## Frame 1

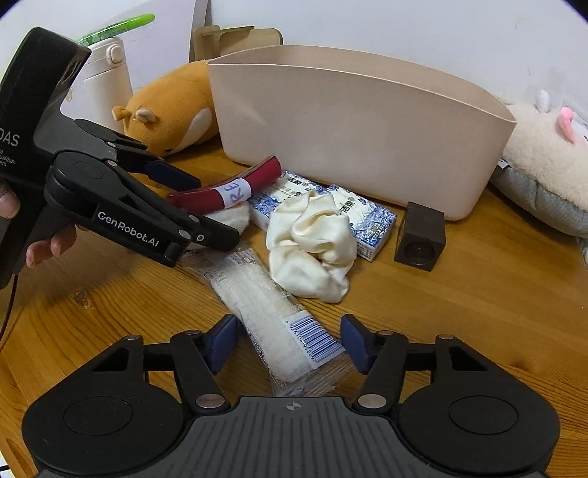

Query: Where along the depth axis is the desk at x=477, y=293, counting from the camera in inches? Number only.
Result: 7.2
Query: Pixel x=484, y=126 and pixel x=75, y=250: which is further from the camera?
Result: pixel x=75, y=250
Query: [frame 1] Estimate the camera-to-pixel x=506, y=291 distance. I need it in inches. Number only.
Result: 7.2
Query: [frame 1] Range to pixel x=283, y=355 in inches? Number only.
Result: 5.0
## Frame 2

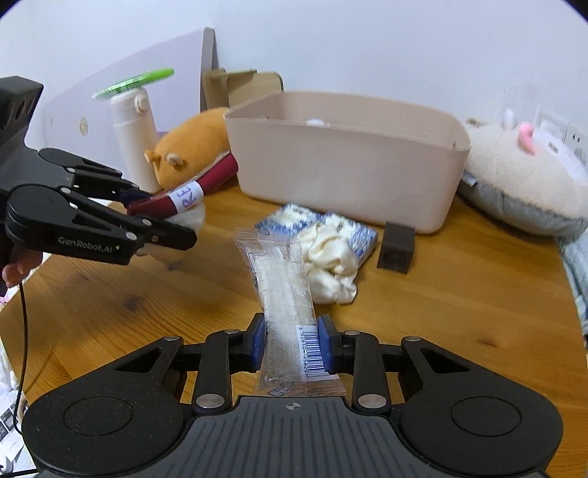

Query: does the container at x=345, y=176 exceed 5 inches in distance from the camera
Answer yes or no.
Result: Yes.
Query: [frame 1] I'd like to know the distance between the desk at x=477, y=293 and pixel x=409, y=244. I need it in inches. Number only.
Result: 2.9
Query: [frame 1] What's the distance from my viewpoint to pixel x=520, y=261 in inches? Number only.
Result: 8.1
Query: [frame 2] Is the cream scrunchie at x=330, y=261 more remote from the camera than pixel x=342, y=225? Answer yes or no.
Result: No.
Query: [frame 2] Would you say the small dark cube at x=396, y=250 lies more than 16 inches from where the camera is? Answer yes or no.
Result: No.
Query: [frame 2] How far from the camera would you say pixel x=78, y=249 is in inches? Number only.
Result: 4.4
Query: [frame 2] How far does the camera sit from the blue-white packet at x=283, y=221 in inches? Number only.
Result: 11.7
